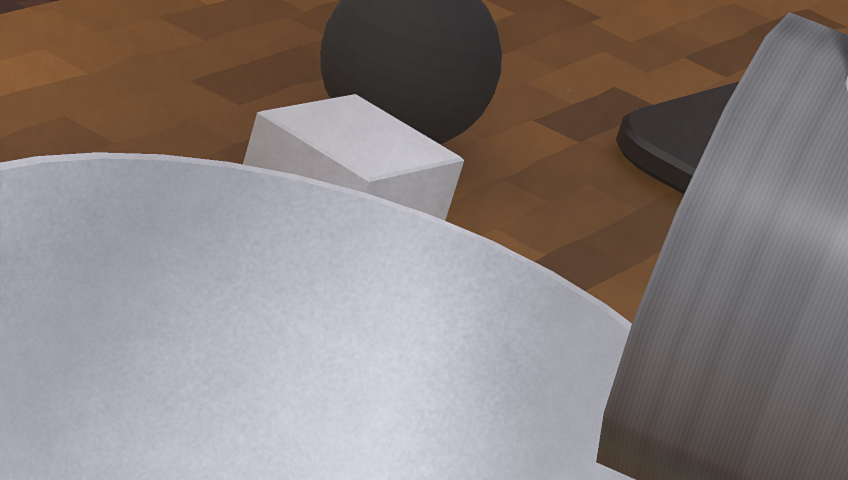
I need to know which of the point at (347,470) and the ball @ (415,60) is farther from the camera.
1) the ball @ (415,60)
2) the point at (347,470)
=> 1
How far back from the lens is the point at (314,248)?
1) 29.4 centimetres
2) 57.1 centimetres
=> 2
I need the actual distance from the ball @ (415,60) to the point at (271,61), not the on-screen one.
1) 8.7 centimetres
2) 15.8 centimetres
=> 1
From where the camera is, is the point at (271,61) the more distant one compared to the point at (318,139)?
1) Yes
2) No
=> 1
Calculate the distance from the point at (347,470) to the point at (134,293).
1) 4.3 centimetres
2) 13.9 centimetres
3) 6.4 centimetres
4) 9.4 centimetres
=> 3
